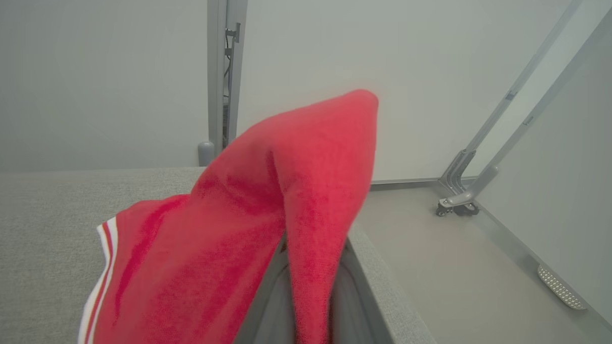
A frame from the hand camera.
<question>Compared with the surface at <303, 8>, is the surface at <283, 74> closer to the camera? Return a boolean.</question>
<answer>False</answer>
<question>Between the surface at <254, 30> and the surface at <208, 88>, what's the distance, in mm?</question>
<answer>Approximately 152 millimetres</answer>
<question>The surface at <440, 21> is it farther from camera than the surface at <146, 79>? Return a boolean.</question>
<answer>True</answer>
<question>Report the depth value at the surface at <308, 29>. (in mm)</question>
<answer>Approximately 514 millimetres</answer>
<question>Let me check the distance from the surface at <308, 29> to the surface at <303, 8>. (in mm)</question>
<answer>Approximately 40 millimetres</answer>
